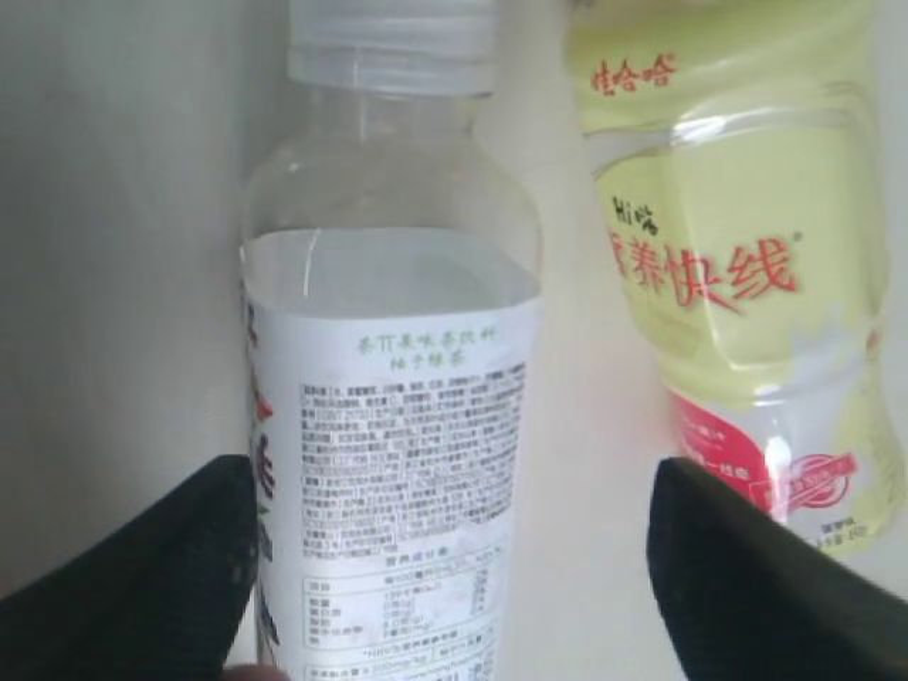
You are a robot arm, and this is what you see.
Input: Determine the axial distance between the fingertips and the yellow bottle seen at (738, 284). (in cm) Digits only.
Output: 4.8
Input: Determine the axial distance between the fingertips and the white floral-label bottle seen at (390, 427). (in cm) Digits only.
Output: 1.7
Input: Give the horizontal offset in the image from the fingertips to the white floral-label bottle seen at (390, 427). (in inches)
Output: 0.4 left
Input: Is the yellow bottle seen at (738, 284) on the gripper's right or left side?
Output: right
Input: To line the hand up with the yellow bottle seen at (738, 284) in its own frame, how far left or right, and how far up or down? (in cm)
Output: 6.6 right; 2.3 up
